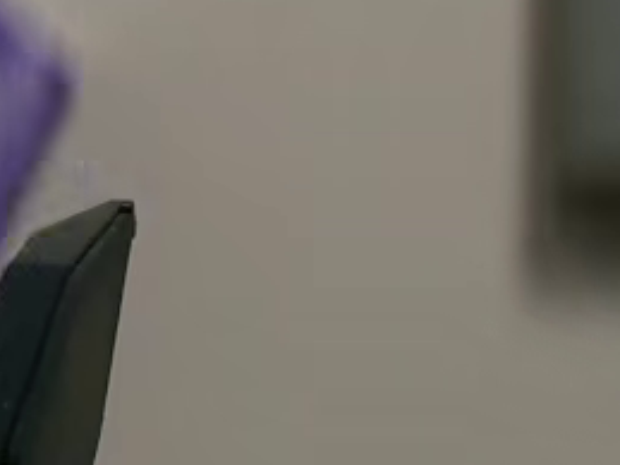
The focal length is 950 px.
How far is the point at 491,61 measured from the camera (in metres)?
0.223

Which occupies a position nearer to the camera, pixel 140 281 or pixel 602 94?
pixel 602 94

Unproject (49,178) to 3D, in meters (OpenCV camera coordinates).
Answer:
(-0.073, -0.015, 0.262)

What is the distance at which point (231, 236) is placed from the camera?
0.232 meters

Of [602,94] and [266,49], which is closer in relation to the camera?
[602,94]

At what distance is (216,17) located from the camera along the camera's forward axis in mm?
261

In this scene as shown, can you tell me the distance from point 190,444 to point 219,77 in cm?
9.7

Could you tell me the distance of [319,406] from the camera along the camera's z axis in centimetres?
20.7

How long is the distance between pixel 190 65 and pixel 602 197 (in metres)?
0.118

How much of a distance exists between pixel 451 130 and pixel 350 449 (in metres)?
0.076

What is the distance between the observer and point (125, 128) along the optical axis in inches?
10.17

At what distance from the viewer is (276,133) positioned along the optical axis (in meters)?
0.238

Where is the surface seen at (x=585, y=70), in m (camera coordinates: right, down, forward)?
(0.054, -0.032, 0.185)

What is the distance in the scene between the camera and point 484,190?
21.1cm

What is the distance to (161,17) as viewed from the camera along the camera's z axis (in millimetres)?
269

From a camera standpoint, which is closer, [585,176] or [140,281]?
[585,176]

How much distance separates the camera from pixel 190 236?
0.237 metres

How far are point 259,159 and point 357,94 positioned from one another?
2.9cm

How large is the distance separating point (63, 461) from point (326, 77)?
0.525 feet

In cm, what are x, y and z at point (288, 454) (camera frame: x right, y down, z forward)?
(-0.5, 4.8, 20.5)
